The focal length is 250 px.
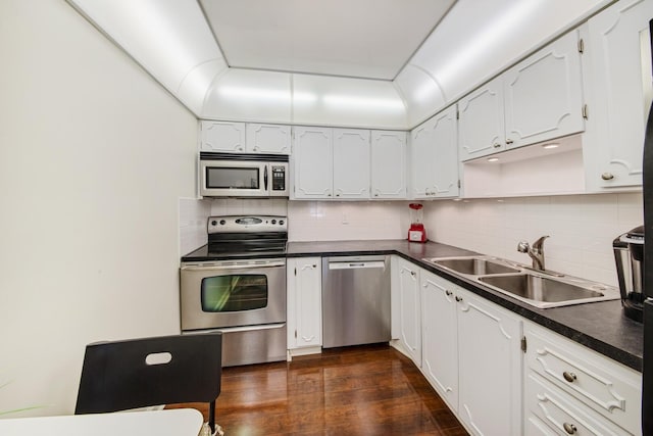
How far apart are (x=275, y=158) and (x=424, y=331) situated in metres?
2.00

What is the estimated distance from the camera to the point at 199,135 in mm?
2410

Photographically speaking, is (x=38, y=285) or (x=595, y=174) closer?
(x=38, y=285)

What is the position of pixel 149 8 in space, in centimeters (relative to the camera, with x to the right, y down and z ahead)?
(-97, -115, 140)

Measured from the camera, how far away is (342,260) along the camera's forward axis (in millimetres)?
2318

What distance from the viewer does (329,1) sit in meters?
1.64

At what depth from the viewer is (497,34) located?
1.57 metres

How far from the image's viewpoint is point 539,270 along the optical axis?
62.0 inches

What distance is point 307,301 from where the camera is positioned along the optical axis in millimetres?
2283

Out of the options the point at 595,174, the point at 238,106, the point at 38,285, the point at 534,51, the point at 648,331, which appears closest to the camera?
the point at 648,331

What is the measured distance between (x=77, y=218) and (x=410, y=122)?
278cm

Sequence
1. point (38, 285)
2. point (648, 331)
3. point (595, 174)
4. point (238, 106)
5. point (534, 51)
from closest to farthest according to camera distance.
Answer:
1. point (648, 331)
2. point (38, 285)
3. point (595, 174)
4. point (534, 51)
5. point (238, 106)

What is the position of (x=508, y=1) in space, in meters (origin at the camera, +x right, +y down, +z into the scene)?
(1.02, -1.21, 1.42)

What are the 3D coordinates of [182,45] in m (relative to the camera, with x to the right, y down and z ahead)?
(-1.01, -1.21, 1.78)

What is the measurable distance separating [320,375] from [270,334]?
1.75ft

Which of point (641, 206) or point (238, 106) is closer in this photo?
point (641, 206)

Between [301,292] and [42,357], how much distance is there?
1588 millimetres

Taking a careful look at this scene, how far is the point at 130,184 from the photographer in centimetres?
141

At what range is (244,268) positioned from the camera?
2137 mm

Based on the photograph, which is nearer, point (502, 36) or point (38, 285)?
point (38, 285)

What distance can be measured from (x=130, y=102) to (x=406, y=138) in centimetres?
242

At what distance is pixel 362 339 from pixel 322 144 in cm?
194

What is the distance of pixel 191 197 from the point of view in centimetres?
226
